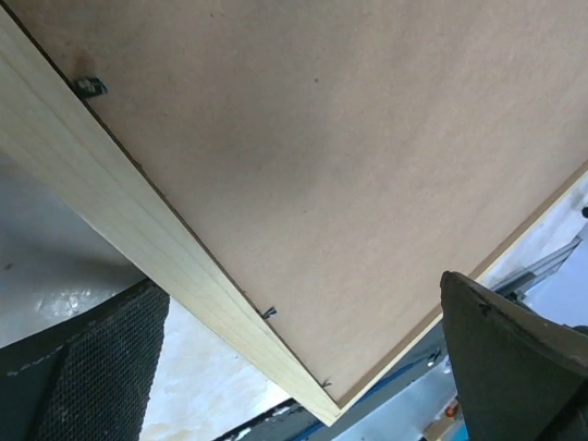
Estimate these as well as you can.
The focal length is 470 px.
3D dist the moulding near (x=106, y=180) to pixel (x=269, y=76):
5.0 cm
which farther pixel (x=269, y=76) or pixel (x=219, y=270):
pixel (x=219, y=270)
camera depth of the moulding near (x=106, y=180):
10.9 cm
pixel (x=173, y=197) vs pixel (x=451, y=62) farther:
pixel (x=451, y=62)
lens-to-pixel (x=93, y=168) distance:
10.5 cm
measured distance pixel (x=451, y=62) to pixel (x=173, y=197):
12.1 cm
